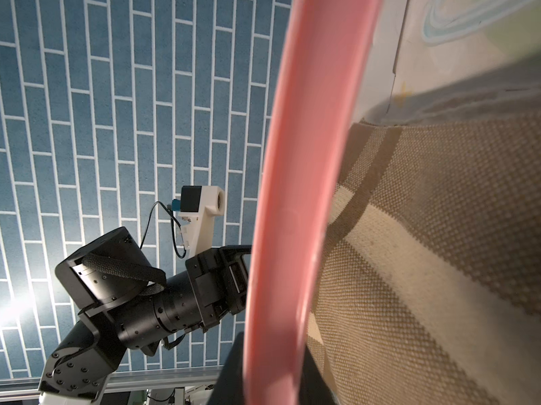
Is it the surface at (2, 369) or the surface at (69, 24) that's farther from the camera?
The surface at (2, 369)
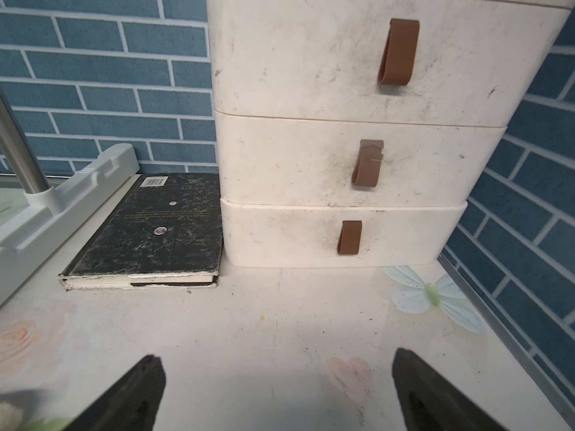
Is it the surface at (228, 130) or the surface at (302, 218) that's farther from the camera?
The surface at (302, 218)
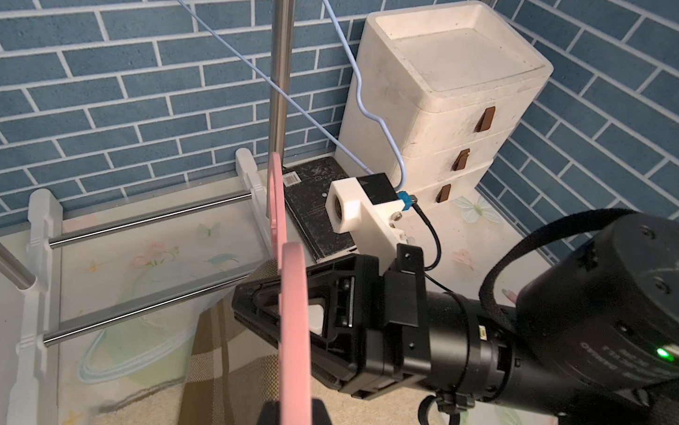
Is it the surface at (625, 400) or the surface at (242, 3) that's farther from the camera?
The surface at (242, 3)
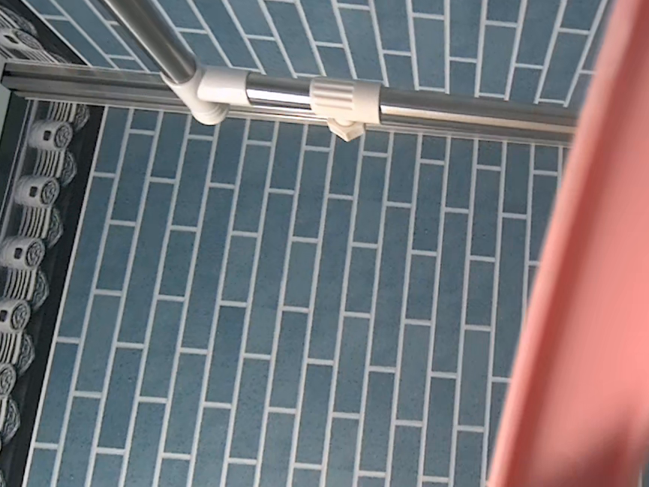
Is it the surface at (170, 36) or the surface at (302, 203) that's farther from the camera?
The surface at (302, 203)
